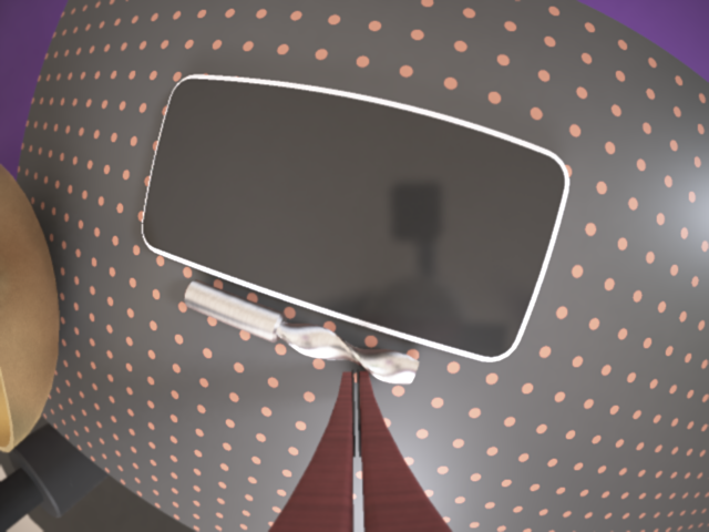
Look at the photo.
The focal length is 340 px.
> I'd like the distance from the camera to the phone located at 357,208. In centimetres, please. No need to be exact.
10
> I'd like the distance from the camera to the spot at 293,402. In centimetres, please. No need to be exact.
13
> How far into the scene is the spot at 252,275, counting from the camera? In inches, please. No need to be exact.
4
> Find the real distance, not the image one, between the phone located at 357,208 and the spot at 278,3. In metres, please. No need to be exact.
0.09
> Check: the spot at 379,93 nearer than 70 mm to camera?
nope
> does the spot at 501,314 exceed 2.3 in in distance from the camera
yep
